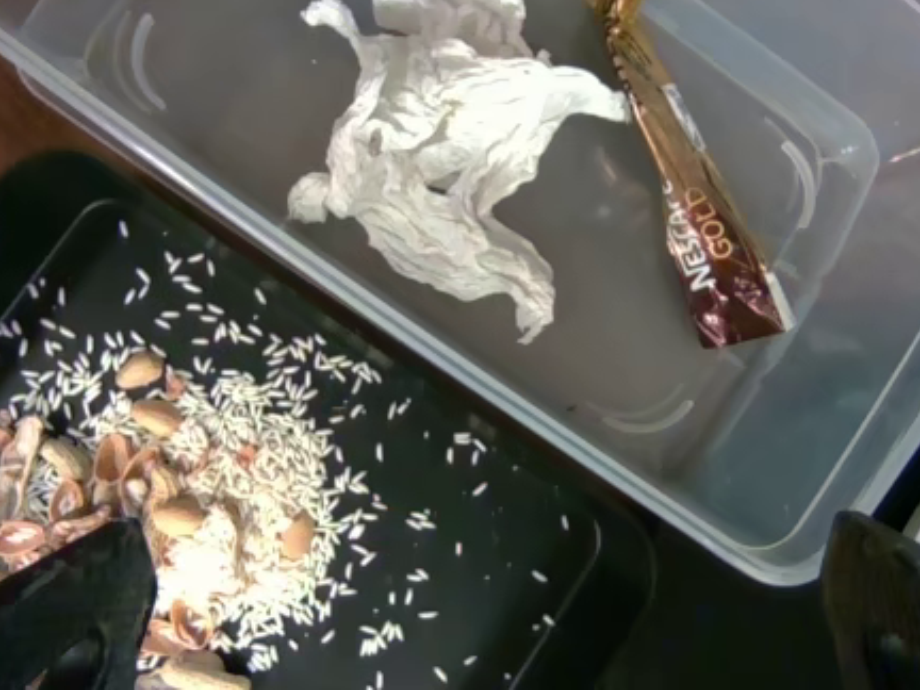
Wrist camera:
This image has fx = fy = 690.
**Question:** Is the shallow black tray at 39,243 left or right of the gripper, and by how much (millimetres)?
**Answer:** Left by 176 mm

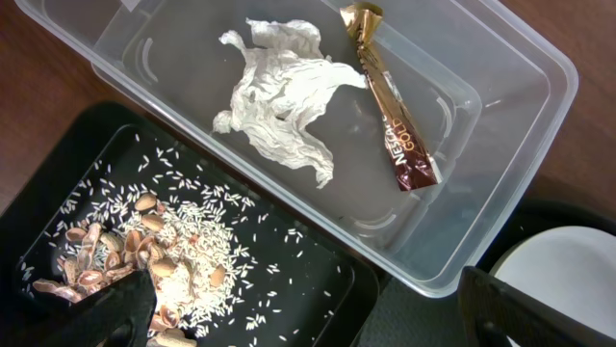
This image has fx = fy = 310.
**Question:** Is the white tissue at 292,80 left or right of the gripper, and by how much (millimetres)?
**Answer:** Left by 13 mm

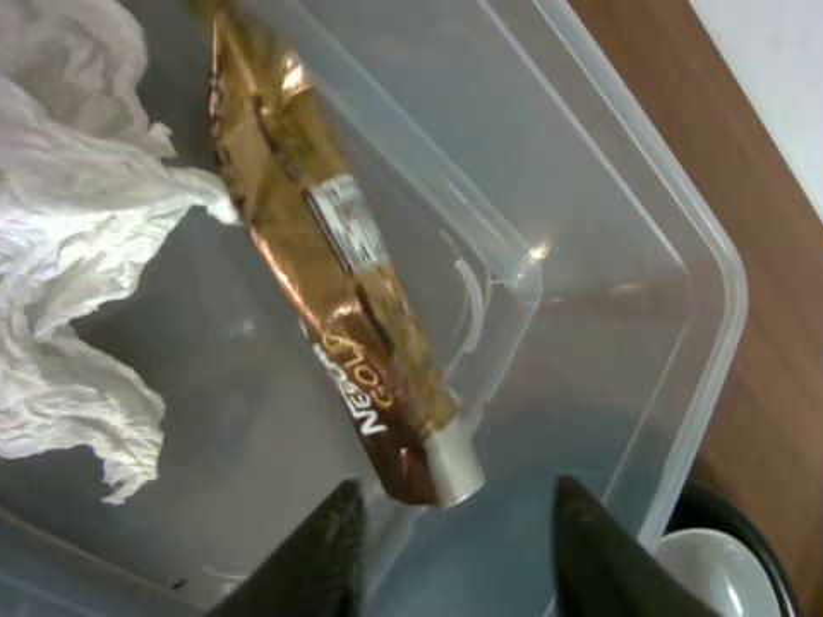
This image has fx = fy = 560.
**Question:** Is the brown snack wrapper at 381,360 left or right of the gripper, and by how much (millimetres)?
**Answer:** Left by 25 mm

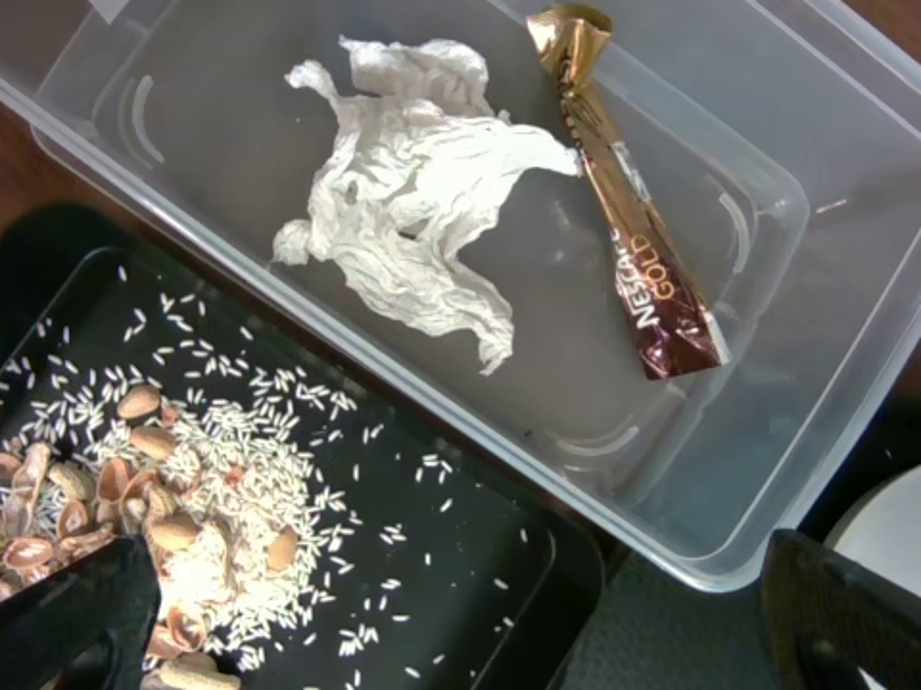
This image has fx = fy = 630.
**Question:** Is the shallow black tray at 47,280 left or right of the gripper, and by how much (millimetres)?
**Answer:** Left by 178 mm

